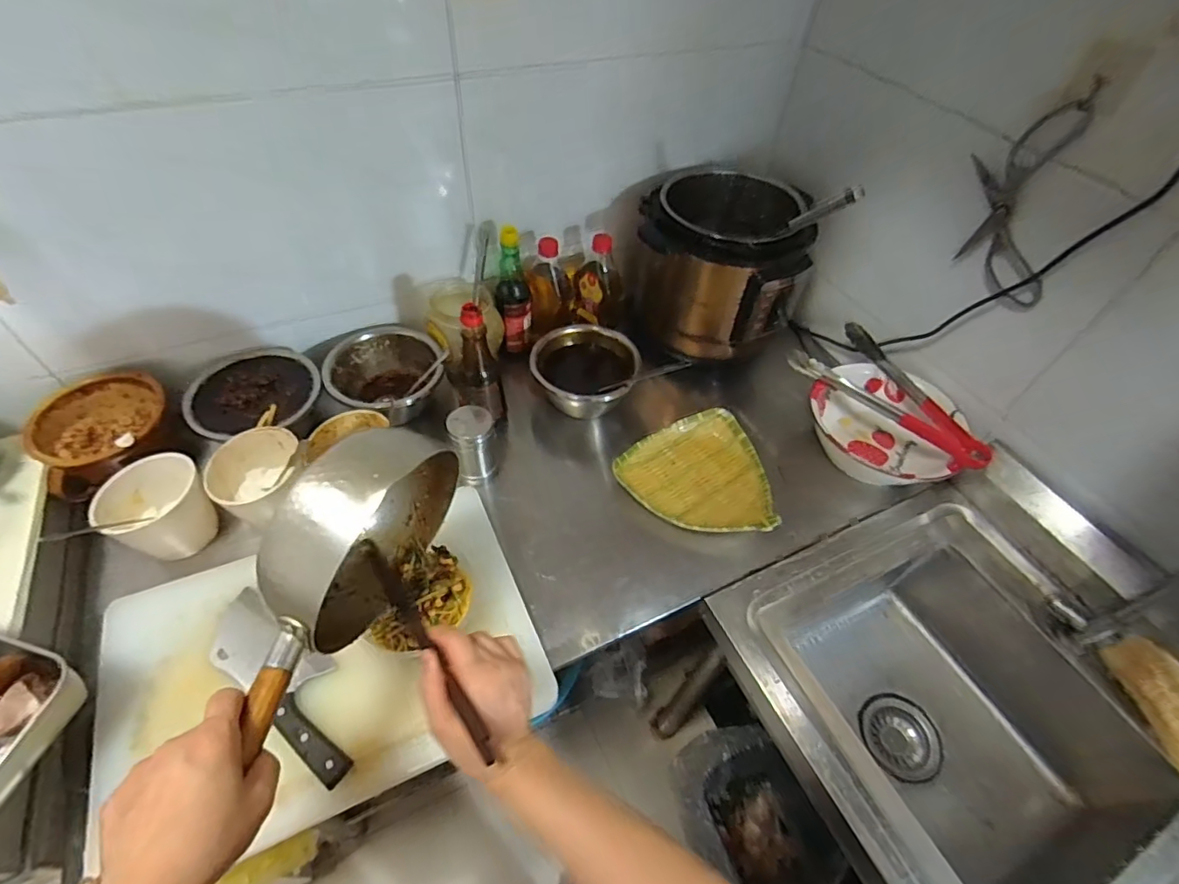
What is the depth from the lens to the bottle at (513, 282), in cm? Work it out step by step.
Edges: (501, 228), (522, 354)
True span across the view ≈ 21.1 cm
Span in pixels = √((522 − 501)² + (354 − 228)²) = 128 px
Focal length ≈ 540 px
Distance from the camera = focal length × true span / span in pixels = 540 × 21.1 / 128 = 89.0 cm
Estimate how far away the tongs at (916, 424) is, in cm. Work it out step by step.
Edges: (806, 358), (972, 469)
True span across the view ≈ 31.4 cm
Span in pixels = √((972 − 806)² + (469 − 358)²) = 200 px
Distance from the camera = focal length × true span / span in pixels = 540 × 31.4 / 200 = 84.8 cm
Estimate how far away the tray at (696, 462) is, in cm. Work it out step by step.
Edges: (612, 470), (765, 470)
True span across the view ≈ 22.9 cm
Span in pixels = 765 − 612 = 153 px
Distance from the camera = focal length × true span / span in pixels = 540 × 22.9 / 153 = 80.8 cm
